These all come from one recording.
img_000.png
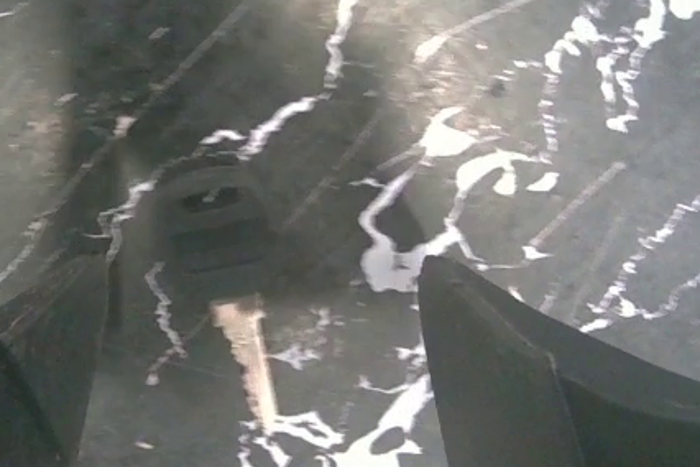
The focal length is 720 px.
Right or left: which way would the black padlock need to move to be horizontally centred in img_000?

right

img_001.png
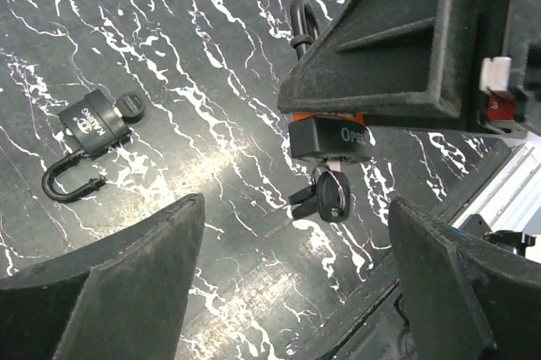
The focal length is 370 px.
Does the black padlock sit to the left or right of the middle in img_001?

left

